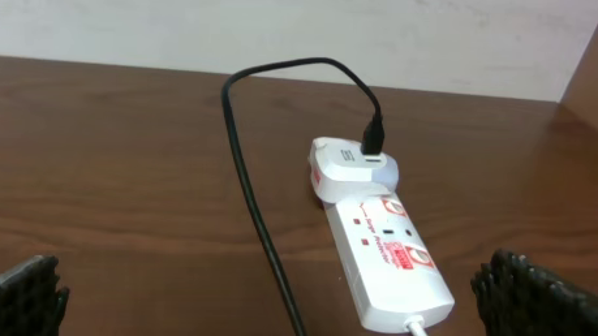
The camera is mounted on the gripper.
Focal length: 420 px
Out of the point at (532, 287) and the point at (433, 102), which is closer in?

the point at (532, 287)

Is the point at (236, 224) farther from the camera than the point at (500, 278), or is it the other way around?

the point at (236, 224)

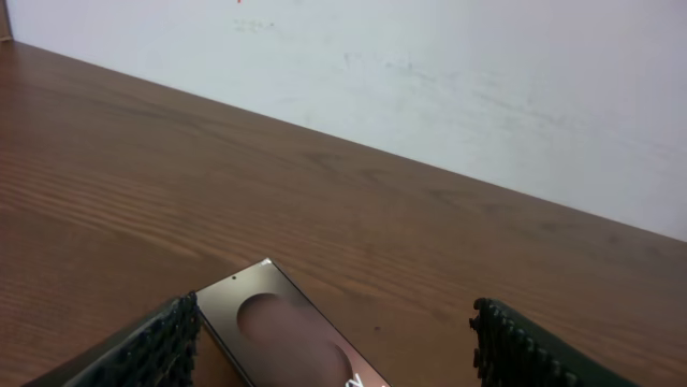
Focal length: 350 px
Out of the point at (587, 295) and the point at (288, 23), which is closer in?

the point at (587, 295)

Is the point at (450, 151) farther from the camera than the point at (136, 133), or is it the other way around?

the point at (450, 151)

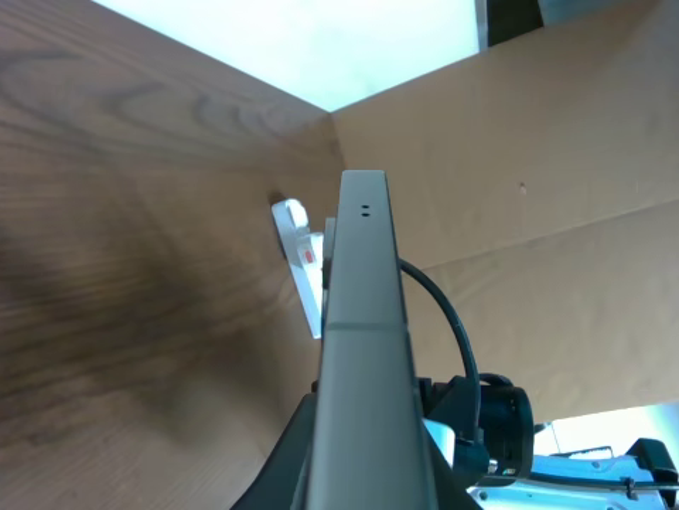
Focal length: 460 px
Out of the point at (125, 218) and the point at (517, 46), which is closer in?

the point at (125, 218)

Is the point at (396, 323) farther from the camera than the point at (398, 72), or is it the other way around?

the point at (398, 72)

